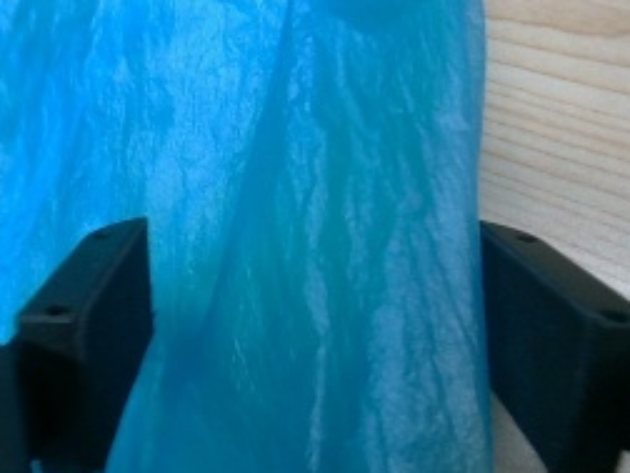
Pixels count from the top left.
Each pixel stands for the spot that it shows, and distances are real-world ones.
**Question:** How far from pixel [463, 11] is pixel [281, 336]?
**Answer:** About 7.9 cm.

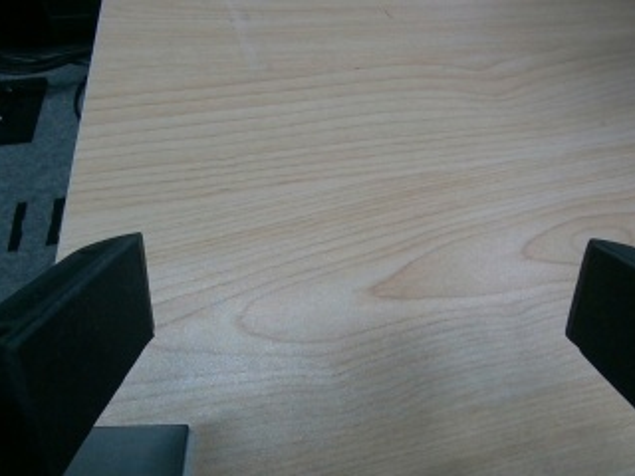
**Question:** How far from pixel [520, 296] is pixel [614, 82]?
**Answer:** About 16.5 cm.

